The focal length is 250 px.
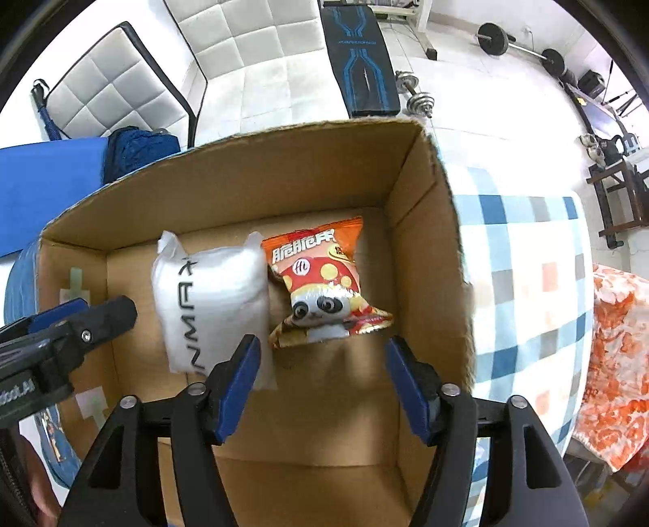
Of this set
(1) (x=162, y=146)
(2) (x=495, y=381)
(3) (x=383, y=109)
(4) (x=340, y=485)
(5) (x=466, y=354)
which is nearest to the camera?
(5) (x=466, y=354)

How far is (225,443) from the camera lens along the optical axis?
0.652 ft

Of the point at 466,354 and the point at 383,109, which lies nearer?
the point at 466,354

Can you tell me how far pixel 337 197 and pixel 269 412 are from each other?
0.190m

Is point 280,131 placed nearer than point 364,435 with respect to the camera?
Yes

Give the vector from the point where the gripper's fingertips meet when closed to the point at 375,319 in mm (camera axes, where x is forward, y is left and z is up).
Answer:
(33, -34, 7)

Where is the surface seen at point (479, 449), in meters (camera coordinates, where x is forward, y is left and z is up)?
(0.179, -0.170, -0.189)

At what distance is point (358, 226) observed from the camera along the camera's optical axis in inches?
6.87

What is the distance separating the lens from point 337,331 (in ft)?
0.538

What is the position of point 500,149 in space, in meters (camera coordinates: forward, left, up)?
(0.902, -0.898, 0.631)

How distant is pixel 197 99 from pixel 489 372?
3.109 ft

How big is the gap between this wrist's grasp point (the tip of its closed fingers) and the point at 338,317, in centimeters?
2.7

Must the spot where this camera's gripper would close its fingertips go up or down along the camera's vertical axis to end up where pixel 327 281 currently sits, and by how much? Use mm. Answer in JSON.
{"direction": "up", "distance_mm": 32}

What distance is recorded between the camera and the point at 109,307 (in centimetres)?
8.9

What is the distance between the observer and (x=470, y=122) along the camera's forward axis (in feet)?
3.009

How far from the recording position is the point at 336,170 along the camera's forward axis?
0.136m

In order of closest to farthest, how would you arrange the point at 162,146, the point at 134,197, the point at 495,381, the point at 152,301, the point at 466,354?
the point at 466,354
the point at 134,197
the point at 495,381
the point at 152,301
the point at 162,146

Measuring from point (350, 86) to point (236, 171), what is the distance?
3.453 ft

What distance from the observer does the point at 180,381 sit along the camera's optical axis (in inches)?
8.08

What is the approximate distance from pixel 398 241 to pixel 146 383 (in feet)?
0.962

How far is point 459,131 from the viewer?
3.011ft

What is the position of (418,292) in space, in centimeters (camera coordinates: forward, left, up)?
(14.1, -5.7, -1.0)

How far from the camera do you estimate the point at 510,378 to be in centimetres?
18.0

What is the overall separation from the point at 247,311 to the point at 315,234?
0.222 ft

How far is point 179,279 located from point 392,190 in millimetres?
158

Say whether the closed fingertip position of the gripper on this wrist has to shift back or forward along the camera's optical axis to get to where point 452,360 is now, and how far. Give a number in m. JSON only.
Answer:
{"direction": "back", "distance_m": 0.028}
